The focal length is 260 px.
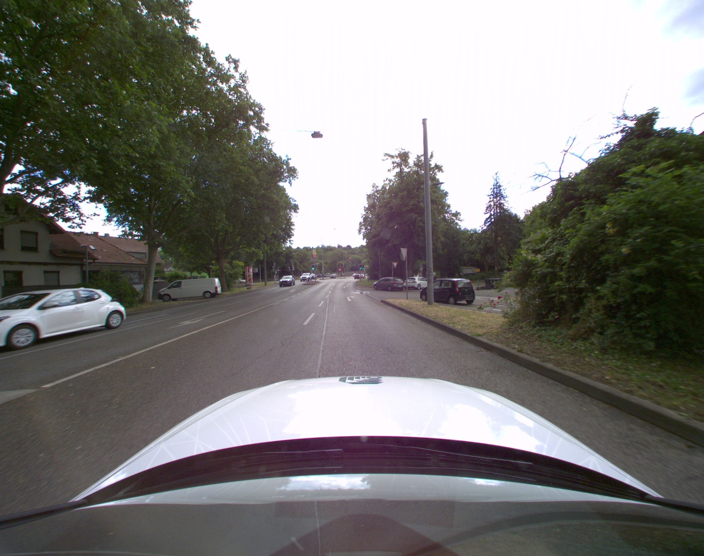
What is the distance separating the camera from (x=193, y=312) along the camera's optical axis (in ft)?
46.3

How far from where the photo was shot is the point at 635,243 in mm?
3672

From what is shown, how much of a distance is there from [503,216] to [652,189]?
3948cm

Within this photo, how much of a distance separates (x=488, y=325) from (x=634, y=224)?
3887 millimetres

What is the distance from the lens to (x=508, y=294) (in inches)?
296

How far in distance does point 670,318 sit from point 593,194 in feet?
7.41

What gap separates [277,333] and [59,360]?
14.3ft

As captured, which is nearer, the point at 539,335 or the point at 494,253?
the point at 539,335

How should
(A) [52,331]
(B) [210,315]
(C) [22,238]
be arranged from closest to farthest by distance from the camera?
(A) [52,331] → (B) [210,315] → (C) [22,238]

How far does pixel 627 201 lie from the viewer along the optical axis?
12.9ft

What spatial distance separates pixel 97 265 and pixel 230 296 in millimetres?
13528

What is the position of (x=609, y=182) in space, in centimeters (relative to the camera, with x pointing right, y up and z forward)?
(439, 161, 458)

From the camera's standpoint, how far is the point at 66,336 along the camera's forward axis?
300 inches

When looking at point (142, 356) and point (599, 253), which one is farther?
point (142, 356)

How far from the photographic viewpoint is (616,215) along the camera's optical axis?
3.90m

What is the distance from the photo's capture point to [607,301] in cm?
449

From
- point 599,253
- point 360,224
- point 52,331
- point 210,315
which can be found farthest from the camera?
point 360,224

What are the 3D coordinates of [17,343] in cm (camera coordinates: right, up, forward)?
(-865, -168, 671)

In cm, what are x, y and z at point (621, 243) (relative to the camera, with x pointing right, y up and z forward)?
(362, 44, 361)

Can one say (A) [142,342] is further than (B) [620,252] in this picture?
Yes

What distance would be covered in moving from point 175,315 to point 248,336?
826 centimetres

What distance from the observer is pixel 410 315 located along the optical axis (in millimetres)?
10999

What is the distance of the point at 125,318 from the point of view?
9593 millimetres
